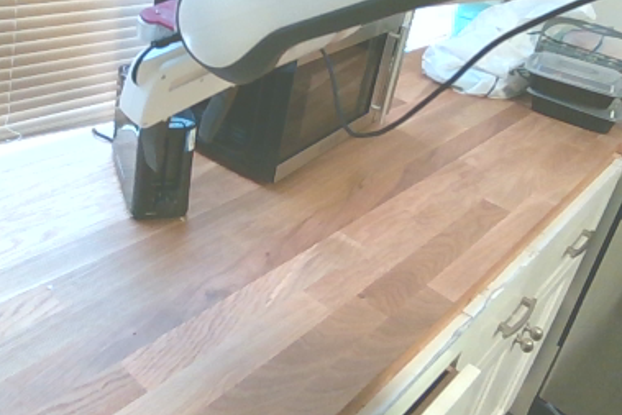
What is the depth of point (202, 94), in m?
0.688
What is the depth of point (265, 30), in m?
0.461
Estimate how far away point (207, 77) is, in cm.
67.5
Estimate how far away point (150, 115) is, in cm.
63.3
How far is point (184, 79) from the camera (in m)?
0.647
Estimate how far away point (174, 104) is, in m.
0.656
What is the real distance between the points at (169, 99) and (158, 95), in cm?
2.2
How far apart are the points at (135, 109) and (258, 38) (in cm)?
20.7
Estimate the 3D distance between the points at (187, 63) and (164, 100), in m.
0.044
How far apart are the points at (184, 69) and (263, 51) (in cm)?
17.7
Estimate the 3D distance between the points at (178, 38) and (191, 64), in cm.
3.2
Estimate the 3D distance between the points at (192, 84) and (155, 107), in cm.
5.0
